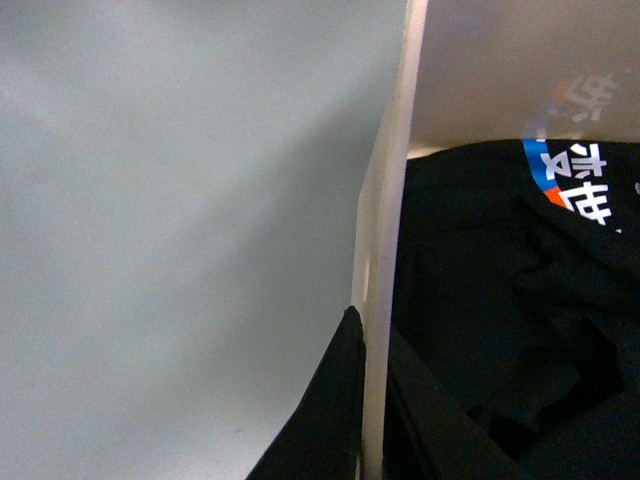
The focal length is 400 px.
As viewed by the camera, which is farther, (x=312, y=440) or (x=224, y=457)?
(x=224, y=457)

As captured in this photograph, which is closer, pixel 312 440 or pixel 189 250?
pixel 312 440

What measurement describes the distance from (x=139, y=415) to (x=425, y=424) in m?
0.241

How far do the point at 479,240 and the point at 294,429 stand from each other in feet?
0.662

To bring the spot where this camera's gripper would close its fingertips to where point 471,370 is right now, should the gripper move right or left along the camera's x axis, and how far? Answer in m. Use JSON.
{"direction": "right", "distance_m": 0.072}

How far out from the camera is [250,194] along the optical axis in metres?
0.290

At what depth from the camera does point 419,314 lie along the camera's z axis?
0.225 meters

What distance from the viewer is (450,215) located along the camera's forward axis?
0.774ft

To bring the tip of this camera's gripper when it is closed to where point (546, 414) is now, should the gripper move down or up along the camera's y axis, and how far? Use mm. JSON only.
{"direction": "down", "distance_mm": 71}

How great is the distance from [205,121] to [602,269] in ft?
0.918

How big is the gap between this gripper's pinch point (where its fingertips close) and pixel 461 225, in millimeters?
156

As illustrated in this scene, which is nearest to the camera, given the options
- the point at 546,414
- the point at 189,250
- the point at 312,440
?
the point at 312,440

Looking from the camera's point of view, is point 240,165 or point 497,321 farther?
point 240,165

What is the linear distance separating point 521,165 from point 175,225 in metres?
0.229

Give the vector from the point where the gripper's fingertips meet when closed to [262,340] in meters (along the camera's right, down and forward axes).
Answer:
(-0.047, 0.043, 0.157)

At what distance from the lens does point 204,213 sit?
0.933ft

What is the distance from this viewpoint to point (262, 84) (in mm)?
310

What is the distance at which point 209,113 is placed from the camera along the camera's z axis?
0.304 m

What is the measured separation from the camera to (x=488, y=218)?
0.775 ft

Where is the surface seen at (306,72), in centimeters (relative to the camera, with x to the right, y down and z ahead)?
(-1.0, -13.6, 31.2)

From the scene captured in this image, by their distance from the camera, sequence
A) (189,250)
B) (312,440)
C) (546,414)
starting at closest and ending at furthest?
(312,440), (546,414), (189,250)

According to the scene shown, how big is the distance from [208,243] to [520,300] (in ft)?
0.662

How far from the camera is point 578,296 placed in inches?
8.62

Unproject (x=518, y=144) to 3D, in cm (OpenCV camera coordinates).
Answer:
(12.0, -6.1, 23.9)

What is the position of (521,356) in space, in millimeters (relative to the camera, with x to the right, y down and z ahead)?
(111, 61, 219)

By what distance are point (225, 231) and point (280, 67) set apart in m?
0.139

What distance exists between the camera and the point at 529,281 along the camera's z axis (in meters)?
0.225
